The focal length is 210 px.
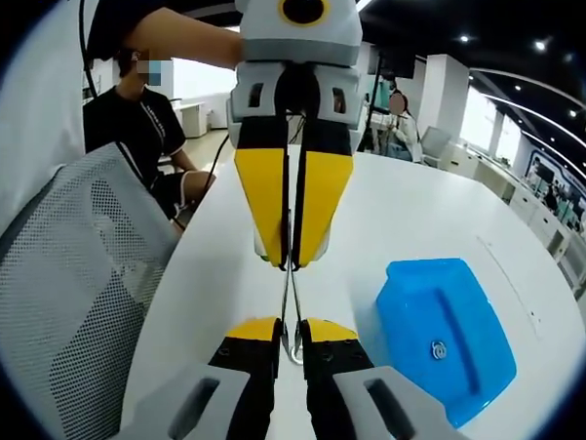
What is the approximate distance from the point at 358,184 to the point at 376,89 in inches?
62.06

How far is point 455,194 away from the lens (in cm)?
50.0

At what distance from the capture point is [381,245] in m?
0.28

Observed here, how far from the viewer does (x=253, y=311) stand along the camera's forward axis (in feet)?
0.59

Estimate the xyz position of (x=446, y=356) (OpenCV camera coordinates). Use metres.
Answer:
(0.160, 0.140, 0.133)

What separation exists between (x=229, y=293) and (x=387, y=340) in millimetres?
166

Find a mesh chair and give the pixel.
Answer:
[88,270]

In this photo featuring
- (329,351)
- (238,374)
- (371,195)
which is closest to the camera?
(238,374)

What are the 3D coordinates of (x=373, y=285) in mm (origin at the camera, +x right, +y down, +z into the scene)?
(94, 76, 219)

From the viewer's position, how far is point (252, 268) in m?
0.23

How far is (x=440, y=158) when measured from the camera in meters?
1.82

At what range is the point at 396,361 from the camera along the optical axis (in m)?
0.14

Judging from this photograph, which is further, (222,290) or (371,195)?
(371,195)

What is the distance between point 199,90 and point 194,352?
15.763ft

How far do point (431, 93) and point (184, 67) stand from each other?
5.13 m

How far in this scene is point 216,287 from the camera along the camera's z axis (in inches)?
7.84

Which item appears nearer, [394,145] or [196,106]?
[394,145]

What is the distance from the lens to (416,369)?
0.11 metres
